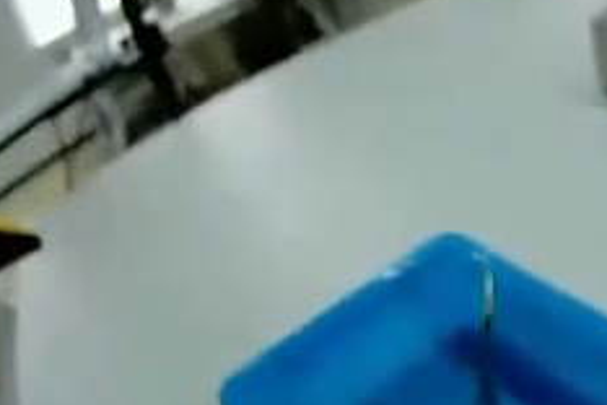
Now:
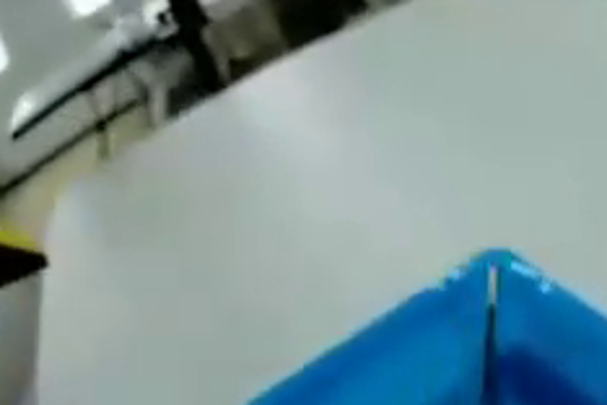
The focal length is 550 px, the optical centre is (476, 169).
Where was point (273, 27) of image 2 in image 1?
[230, 55]
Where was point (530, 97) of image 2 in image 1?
[479, 110]
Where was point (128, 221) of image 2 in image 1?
[100, 238]
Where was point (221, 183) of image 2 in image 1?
[189, 199]
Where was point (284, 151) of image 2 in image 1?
[248, 168]
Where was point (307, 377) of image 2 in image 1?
[283, 351]
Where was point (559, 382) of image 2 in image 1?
[510, 353]
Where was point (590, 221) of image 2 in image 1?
[535, 217]
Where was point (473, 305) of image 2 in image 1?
[429, 284]
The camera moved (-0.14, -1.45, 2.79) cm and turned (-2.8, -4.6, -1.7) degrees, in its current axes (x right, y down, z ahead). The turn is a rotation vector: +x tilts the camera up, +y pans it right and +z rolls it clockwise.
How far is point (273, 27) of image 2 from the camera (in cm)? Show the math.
Same point in image 1: (230, 55)
Lens distortion: too large to triangulate
Estimated depth ~ 246.0 cm
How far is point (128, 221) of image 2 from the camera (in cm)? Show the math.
Same point in image 1: (100, 238)
Lens distortion: too large to triangulate
Estimated depth ~ 44.1 cm
